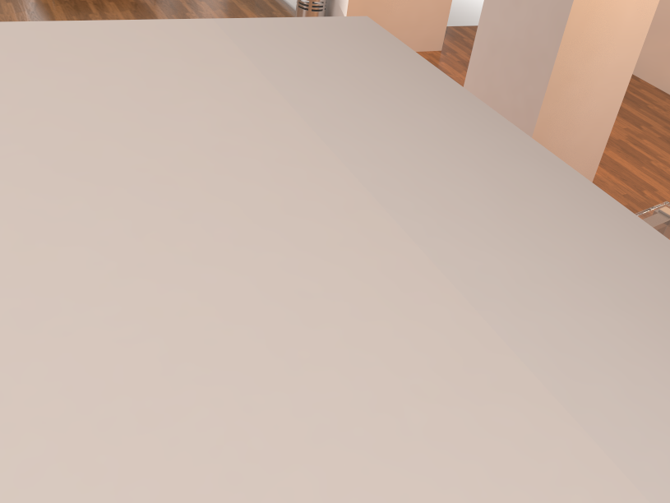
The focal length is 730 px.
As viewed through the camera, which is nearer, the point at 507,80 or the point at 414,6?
the point at 507,80

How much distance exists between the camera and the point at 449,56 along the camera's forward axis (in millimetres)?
6294

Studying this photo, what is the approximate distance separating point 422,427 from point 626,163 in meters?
5.24

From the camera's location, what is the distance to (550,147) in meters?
4.18

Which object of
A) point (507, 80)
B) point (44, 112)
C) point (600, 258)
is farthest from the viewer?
point (507, 80)

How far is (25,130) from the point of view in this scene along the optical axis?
0.30 meters

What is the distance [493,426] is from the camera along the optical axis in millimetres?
198

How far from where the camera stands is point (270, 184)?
0.29m

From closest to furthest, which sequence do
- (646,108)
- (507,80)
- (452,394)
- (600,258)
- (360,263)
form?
1. (452,394)
2. (360,263)
3. (600,258)
4. (507,80)
5. (646,108)

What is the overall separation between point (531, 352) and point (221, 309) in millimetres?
96

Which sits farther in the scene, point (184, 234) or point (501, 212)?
point (501, 212)

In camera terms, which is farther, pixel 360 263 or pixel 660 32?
pixel 660 32

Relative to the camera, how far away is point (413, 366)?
213 millimetres

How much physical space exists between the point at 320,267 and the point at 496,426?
0.08m

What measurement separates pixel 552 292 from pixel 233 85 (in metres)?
0.19

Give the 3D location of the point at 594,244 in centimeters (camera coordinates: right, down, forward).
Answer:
(10, 0, 28)

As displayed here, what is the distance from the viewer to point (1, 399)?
185mm

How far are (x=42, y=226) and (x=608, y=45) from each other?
4.15 meters

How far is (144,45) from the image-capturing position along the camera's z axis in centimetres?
39

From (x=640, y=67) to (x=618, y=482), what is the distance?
7049mm

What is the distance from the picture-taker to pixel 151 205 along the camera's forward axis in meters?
0.26

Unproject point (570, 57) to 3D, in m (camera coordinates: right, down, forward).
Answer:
(1.27, -1.04, 3.84)

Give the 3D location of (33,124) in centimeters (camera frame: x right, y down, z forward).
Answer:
(-12, -5, 30)
